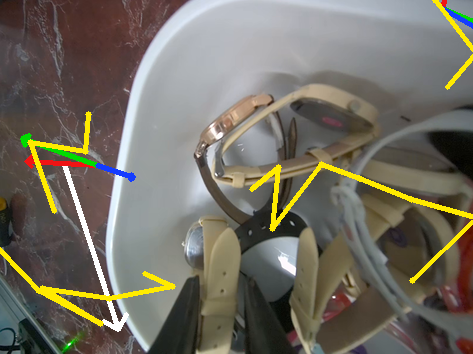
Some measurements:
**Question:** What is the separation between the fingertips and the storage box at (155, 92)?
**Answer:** ~9.0 cm

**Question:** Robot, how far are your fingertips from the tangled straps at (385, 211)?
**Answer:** ~7.7 cm

